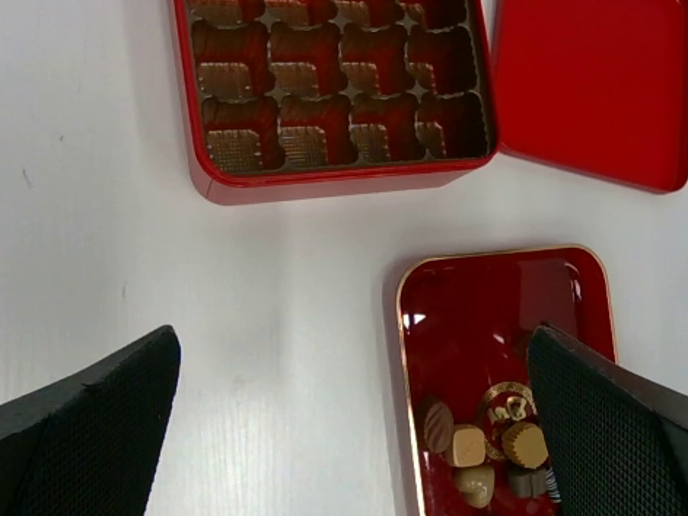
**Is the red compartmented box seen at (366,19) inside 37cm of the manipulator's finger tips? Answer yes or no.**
Yes

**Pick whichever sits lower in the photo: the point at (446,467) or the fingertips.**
The point at (446,467)

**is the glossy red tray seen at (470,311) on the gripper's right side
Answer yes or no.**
Yes

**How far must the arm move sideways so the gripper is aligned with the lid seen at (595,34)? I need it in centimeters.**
right 19.0

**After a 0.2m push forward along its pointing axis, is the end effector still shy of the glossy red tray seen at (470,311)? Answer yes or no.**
No

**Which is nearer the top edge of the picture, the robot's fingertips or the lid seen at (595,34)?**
The lid seen at (595,34)

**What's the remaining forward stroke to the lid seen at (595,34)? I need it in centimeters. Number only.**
35.4

